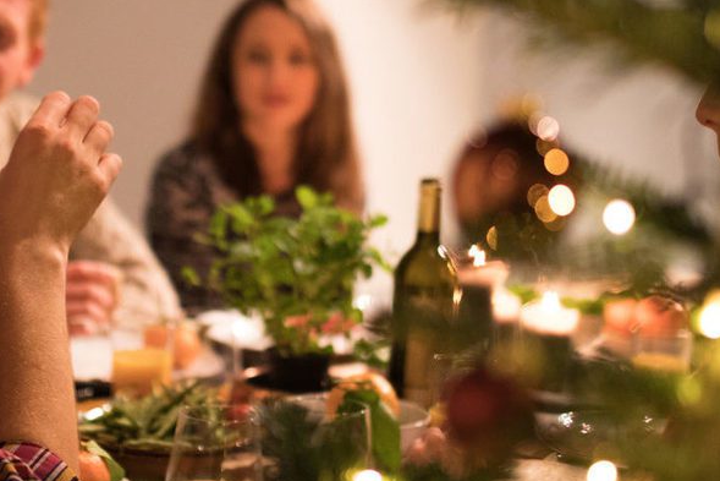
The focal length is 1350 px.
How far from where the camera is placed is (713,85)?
0.47m

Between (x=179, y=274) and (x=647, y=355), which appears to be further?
(x=179, y=274)

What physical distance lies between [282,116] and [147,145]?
91cm

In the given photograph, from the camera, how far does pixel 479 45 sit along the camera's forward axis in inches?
206

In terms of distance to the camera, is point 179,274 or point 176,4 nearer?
point 179,274

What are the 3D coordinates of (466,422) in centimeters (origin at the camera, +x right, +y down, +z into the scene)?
(4, 7, 52)

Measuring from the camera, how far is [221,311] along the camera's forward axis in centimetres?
232

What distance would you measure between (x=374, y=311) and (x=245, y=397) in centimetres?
113

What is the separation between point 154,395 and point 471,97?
3871 mm

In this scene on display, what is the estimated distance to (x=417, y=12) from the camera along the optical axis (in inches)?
16.1

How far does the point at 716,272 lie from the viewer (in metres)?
0.48

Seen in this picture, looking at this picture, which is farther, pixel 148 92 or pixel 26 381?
pixel 148 92

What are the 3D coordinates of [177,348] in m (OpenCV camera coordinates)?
(-0.25, 0.15, 1.88)

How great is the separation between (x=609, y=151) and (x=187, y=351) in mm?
3568

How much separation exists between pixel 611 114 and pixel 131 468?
4005 mm

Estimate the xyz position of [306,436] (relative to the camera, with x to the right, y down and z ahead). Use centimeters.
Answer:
(-2, 8, 57)

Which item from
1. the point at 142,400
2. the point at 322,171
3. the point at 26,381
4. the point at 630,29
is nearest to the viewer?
the point at 630,29

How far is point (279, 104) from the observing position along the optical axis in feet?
10.2

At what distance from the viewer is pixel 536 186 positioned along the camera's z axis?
57 cm

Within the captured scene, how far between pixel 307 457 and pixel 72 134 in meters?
0.74

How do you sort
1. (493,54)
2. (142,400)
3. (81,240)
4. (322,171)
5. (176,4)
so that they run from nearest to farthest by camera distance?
(142,400)
(81,240)
(322,171)
(176,4)
(493,54)

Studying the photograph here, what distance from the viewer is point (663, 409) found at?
19.6 inches

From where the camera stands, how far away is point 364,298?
2030mm
